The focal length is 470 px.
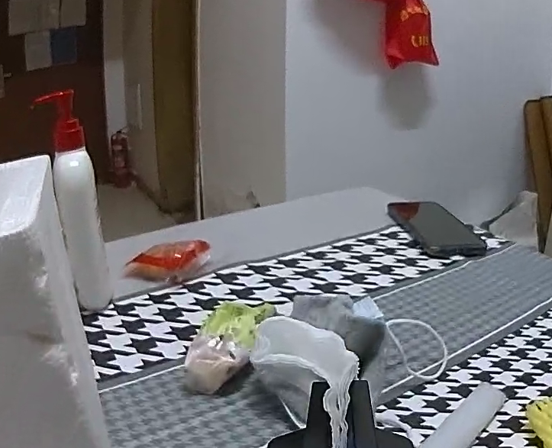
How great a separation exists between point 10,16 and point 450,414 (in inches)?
156.75

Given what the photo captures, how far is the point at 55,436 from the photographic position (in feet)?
0.599

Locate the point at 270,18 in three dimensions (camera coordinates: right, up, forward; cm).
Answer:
(-3.4, 68.7, 147.1)

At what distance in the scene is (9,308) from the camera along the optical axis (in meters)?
0.161

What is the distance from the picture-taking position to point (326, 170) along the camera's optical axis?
1.624 meters

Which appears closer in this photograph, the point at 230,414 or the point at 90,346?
the point at 230,414

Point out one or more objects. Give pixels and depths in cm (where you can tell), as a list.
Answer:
- white foam net sleeve (306, 348)
- grey sock (335, 323)
- phone (436, 228): 55.0 cm
- pump bottle (76, 206): 38.4 cm
- white foam tube (461, 427): 24.5 cm

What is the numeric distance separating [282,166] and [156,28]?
1649mm

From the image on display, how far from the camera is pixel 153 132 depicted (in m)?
2.971

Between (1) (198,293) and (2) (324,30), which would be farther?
(2) (324,30)

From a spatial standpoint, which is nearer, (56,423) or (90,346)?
(56,423)

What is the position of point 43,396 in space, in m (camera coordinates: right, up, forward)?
(-0.103, -0.070, 0.176)

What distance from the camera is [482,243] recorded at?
0.510 metres

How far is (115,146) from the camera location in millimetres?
3670

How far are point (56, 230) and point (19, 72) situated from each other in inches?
147.49

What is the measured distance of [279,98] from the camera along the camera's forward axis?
1.507 meters

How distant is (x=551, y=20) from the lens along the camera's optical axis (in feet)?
6.581

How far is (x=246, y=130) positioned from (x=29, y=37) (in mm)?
2599
